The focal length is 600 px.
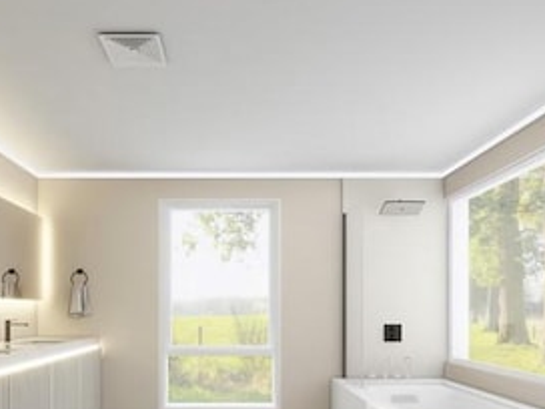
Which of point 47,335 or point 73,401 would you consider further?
point 47,335

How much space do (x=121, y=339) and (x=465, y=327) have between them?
3.11 m

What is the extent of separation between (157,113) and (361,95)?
4.09 feet

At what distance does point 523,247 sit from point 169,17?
3.10 m

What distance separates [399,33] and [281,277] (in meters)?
2.99

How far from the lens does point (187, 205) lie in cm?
562

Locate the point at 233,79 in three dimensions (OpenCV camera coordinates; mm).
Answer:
(-219, -640, 3355)

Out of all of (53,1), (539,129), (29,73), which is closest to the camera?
(53,1)

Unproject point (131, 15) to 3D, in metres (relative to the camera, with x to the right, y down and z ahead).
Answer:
(-0.60, -0.77, 2.64)

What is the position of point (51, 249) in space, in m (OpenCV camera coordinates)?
(-2.03, 0.42, 5.38)

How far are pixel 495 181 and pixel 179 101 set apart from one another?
256cm

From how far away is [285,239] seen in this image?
555 cm

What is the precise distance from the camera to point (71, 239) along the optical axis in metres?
5.39

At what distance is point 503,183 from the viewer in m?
4.88

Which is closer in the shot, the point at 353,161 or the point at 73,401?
the point at 73,401

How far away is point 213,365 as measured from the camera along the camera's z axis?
5397 mm

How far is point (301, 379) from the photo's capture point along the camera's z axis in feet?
17.5

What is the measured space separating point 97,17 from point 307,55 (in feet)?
3.31

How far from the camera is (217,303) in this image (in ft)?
18.1

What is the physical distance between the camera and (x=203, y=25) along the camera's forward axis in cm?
275

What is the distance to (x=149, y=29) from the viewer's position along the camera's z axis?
9.09 feet

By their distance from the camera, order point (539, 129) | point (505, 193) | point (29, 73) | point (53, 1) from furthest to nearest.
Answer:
point (505, 193)
point (539, 129)
point (29, 73)
point (53, 1)
